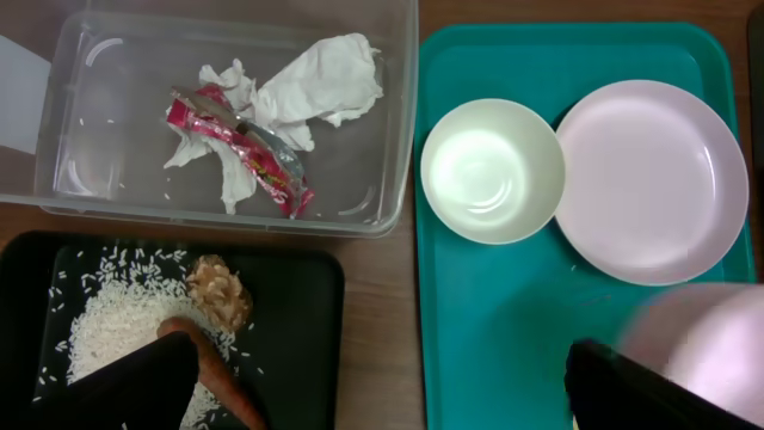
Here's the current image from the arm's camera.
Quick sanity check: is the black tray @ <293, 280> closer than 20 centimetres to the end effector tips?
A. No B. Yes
A. No
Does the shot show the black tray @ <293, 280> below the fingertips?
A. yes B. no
B. no
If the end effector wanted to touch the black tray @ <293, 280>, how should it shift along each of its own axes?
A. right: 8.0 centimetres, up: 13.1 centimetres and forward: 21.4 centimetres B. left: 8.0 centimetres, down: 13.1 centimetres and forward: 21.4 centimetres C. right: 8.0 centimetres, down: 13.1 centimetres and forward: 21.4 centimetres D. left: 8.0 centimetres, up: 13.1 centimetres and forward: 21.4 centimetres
B. left: 8.0 centimetres, down: 13.1 centimetres and forward: 21.4 centimetres
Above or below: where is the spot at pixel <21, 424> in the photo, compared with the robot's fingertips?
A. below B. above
A. below
